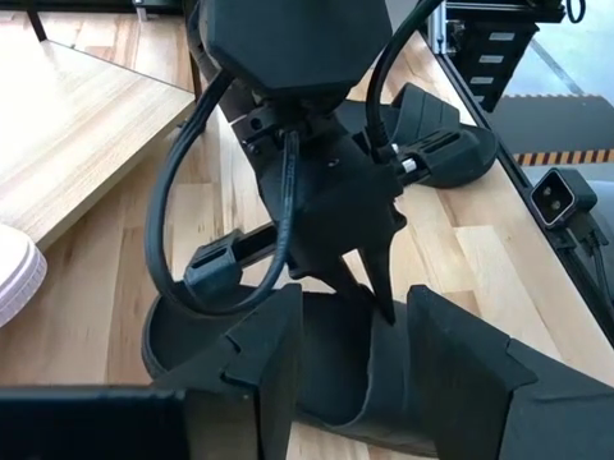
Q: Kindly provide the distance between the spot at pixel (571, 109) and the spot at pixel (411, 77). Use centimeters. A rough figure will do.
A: 196
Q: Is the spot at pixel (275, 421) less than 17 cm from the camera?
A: yes
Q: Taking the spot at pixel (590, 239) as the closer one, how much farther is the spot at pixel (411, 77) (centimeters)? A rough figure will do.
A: 20
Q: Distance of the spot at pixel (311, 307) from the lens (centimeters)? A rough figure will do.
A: 32
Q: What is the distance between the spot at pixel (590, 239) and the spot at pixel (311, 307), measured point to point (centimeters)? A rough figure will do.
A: 28
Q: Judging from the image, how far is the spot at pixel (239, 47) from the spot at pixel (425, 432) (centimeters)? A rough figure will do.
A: 24
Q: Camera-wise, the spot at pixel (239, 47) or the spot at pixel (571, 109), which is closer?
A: spot at pixel (239, 47)
